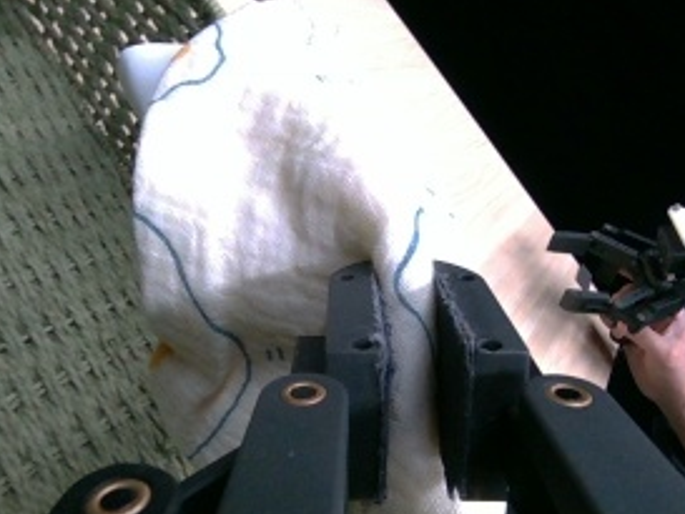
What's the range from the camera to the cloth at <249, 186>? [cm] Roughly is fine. Its depth is about 12 centimeters.
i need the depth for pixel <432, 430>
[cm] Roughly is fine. 9 centimeters, roughly.
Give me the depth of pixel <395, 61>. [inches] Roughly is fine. About 25 inches from the camera.
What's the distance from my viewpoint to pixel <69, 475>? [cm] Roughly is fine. Around 22 centimeters.
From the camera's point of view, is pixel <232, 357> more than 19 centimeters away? no
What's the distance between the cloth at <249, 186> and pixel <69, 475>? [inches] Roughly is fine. Best guess: 7 inches.
